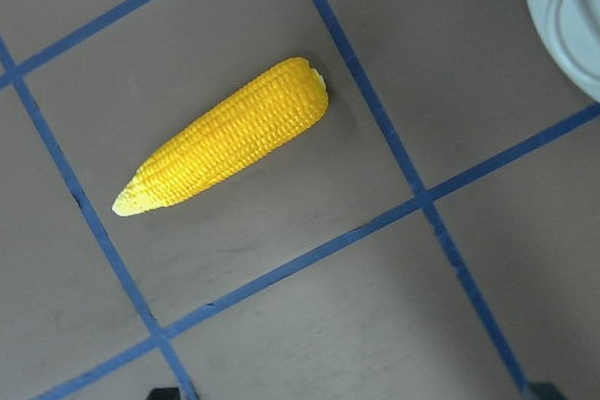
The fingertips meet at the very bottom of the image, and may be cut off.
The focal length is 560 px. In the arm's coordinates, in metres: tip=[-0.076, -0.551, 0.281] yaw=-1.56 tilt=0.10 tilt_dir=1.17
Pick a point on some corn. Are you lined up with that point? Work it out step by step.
Corn: at (278, 105)
Spot straight below the gripper: (351, 247)
Offset right in the image ≈ -0.049 m
Offset up in the image ≈ 0.107 m
Image right, in the arm's axes = (cos(yaw), sin(yaw)) = (cos(-1.56), sin(-1.56)) = (0.011, -1.000)
Image up, in the arm's axes = (-sin(yaw), cos(yaw)) = (1.000, 0.011)
Move = offset right * image right + offset up * image up = -0.049 * (0.011, -1.000) + 0.107 * (1.000, 0.011) = (0.106, 0.050) m
Target = tip + move = (-0.076, -0.551) + (0.106, 0.050) = (0.030, -0.501) m
Length of the move = sqrt(0.106^2 + 0.050^2) = 0.117 m
Lined up (within 0.02 m)? 0.117 >= 0.02, so no
